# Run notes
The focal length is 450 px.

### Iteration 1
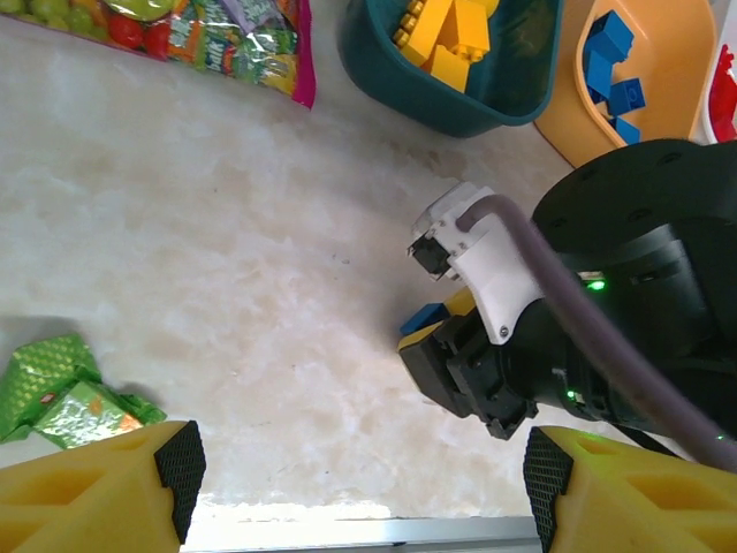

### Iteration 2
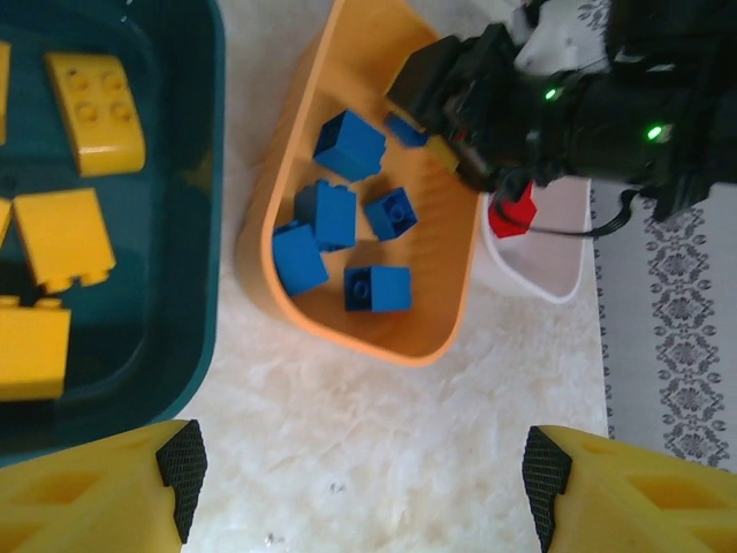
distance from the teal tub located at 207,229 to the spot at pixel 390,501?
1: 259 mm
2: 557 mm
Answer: 1
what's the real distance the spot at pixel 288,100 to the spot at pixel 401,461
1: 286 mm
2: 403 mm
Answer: 1
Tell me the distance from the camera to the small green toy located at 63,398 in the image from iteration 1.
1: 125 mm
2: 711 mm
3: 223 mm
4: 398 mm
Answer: 3
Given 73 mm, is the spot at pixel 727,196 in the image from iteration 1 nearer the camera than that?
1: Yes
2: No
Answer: 2
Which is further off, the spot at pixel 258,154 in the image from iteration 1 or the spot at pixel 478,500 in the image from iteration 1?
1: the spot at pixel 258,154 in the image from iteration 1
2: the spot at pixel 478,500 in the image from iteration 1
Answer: 2
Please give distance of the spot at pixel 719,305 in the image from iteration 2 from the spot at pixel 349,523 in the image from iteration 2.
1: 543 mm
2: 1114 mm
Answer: 1
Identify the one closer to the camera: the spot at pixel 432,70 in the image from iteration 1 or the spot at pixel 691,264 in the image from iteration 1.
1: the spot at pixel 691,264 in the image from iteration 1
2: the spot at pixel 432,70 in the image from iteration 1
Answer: 1
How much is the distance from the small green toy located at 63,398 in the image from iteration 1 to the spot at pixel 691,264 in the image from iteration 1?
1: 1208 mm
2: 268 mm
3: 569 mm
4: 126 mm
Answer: 2
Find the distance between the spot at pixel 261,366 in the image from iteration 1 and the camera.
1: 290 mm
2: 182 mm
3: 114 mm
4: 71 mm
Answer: 1
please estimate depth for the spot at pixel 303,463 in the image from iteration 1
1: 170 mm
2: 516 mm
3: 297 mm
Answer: 3
